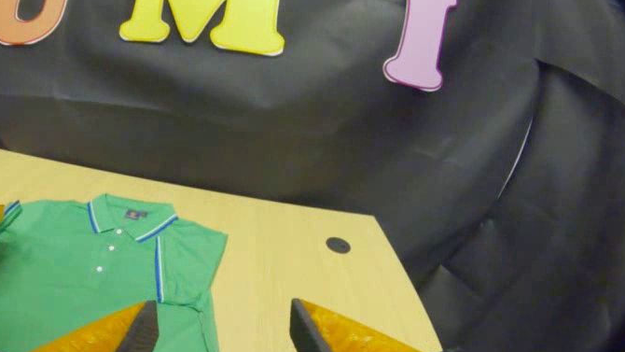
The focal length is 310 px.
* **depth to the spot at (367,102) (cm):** 61.0
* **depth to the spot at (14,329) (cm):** 17.4
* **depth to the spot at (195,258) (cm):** 44.1
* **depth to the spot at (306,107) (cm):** 60.2
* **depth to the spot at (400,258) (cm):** 85.1
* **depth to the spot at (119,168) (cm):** 60.4
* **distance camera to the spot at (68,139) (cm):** 53.5
